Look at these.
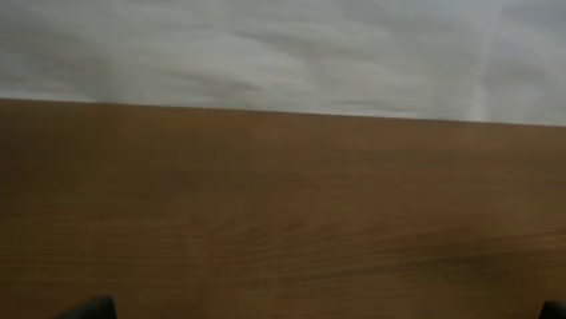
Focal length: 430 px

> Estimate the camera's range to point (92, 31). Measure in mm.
611 mm
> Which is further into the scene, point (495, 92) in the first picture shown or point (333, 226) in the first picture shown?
point (495, 92) in the first picture shown
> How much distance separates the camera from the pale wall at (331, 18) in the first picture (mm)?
584 mm
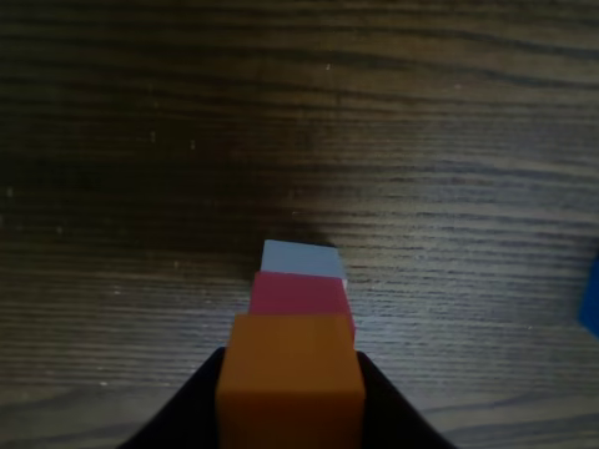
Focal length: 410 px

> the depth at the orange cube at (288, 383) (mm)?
74 mm
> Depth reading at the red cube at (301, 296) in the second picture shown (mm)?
108 mm
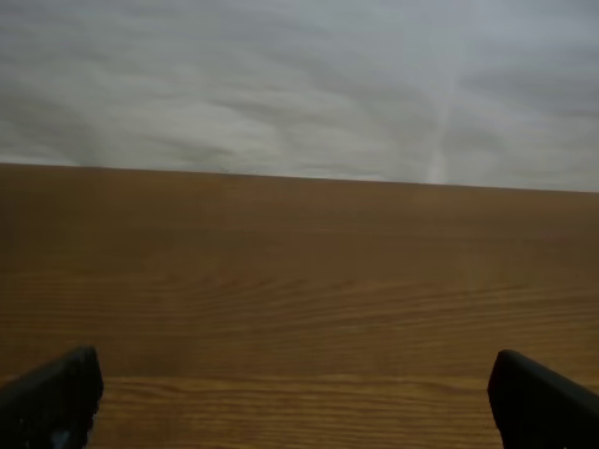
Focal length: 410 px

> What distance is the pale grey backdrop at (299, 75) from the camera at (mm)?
577 mm
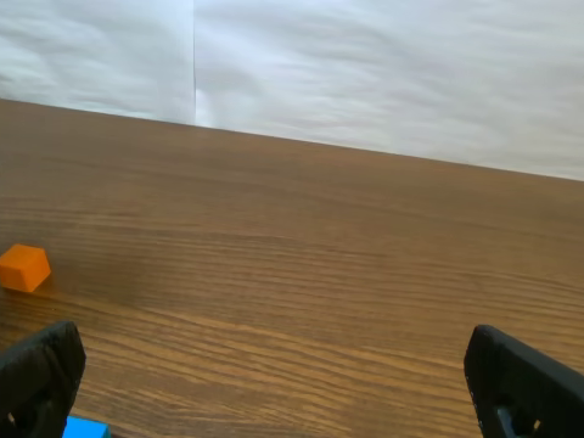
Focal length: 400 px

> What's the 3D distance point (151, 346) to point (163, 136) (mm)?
390 mm
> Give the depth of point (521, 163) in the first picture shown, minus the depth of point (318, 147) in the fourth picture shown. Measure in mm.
-90 mm
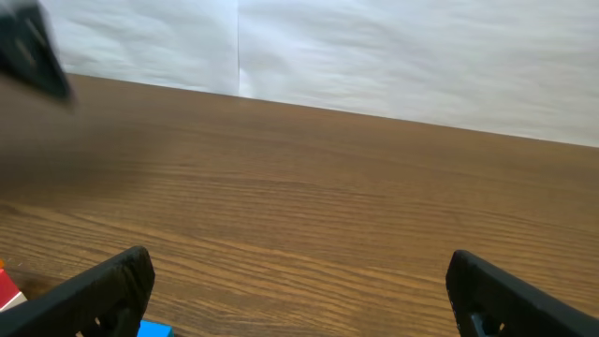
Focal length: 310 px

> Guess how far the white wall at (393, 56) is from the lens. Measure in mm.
559 mm
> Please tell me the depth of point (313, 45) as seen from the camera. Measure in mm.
571 mm
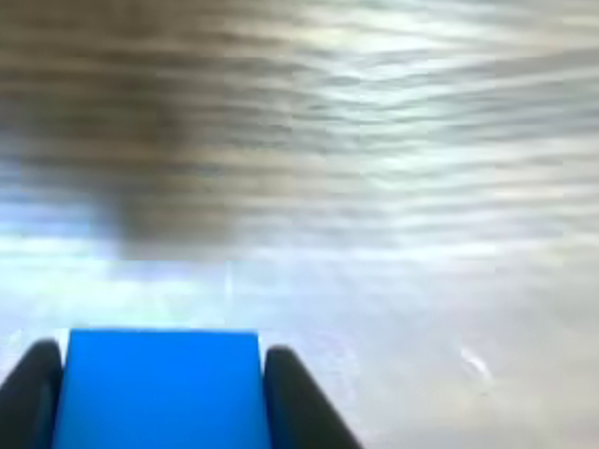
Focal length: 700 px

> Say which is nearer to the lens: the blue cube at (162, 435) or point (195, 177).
the blue cube at (162, 435)
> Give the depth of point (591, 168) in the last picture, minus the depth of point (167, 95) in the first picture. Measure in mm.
-517 mm
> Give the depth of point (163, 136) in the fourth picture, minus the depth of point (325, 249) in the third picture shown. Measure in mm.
122 mm
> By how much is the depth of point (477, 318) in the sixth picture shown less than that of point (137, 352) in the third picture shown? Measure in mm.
170 mm
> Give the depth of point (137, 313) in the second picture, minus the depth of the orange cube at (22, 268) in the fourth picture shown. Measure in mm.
-156 mm
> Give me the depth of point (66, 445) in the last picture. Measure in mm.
73 mm
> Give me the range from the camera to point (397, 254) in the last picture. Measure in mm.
137 mm
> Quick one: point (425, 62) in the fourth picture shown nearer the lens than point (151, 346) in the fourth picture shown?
no
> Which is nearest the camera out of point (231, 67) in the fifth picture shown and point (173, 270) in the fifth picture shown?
point (173, 270) in the fifth picture shown
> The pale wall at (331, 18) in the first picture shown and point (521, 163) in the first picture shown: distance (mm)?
314 mm
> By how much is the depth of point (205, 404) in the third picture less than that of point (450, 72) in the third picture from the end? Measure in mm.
277 mm
